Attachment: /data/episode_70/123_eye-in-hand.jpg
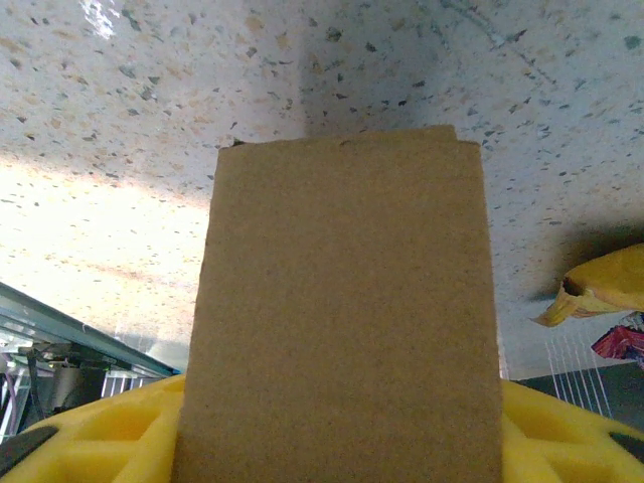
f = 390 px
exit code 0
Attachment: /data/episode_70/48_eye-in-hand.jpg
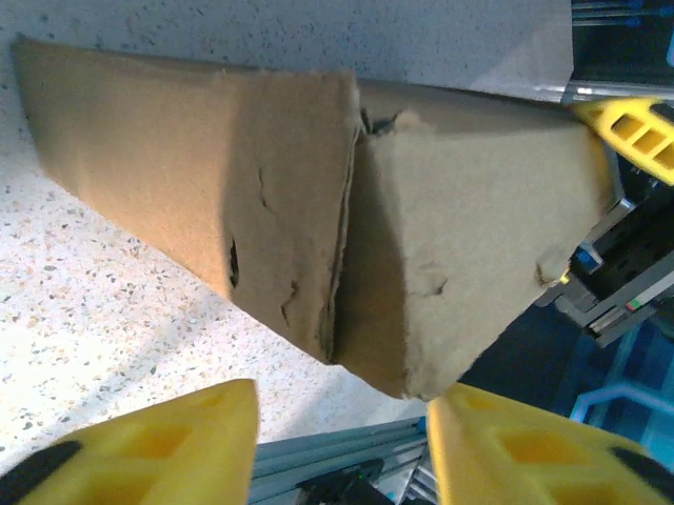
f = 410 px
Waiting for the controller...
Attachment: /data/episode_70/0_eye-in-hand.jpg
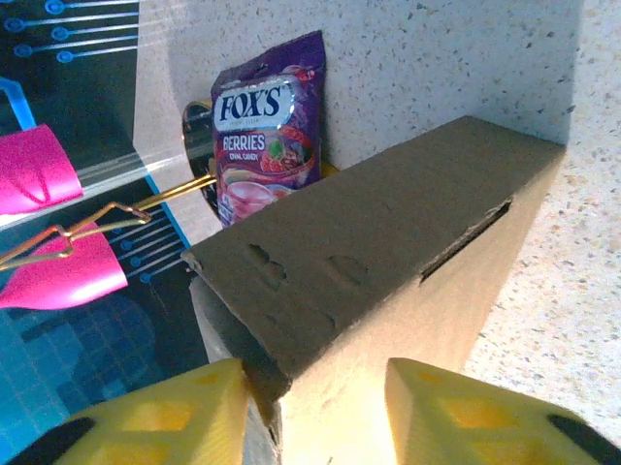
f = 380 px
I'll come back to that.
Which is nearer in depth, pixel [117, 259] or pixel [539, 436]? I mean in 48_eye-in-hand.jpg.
pixel [539, 436]
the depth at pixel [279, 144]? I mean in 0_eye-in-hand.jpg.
0.264 m
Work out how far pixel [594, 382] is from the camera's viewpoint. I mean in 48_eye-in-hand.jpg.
0.676 m
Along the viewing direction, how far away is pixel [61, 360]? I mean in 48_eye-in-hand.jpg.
0.199 m
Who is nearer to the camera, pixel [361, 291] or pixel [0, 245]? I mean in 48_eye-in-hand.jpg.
pixel [361, 291]
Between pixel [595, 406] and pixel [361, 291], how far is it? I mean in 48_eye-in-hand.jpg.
0.765 m
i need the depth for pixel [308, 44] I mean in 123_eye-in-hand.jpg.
0.090 m
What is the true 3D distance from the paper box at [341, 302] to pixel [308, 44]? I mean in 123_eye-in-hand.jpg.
0.060 m
